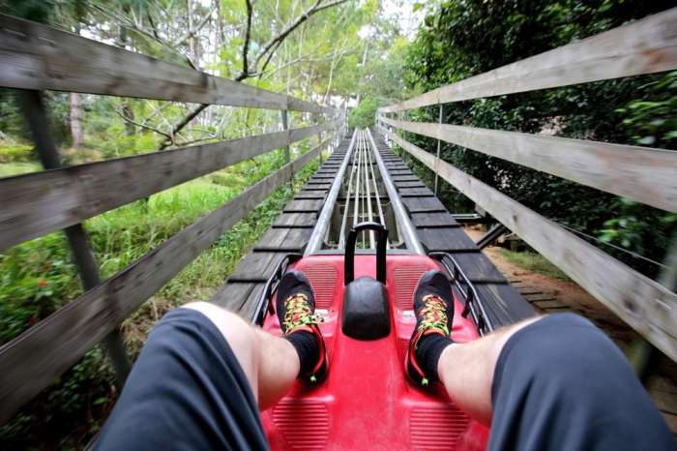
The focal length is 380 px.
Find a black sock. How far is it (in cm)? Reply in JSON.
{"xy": [306, 349], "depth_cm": 87.9}
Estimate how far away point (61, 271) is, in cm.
107.9
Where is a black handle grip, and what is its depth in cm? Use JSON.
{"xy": [379, 251], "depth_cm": 107.3}
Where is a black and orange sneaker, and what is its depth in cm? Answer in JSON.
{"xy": [429, 327], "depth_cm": 93.9}
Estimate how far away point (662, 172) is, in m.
0.699
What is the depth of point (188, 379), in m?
0.526
